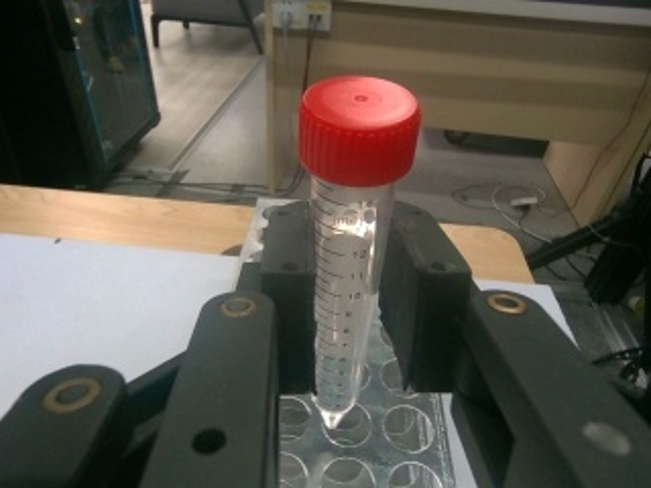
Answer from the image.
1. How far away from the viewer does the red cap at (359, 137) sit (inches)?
It's 2.6 in away.
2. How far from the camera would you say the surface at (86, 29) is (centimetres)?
The surface at (86, 29) sits about 135.5 cm away.
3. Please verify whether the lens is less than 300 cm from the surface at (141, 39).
Yep.
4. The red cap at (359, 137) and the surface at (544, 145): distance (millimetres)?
I'd say 2334 mm.
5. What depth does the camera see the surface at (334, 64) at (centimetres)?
Its depth is about 135.4 cm.
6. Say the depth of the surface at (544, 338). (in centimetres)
Roughly 6.5 cm.
